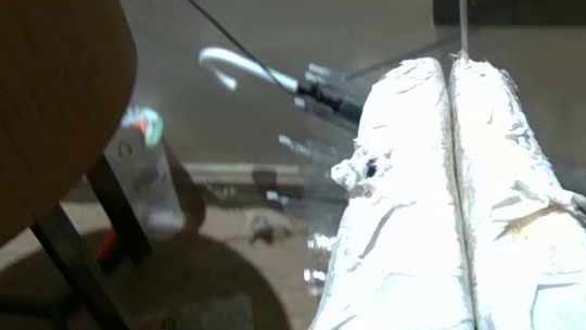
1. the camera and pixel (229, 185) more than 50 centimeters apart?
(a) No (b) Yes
(b)
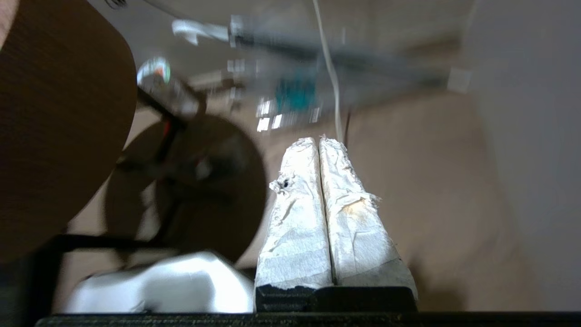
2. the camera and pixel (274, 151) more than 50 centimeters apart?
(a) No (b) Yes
(b)
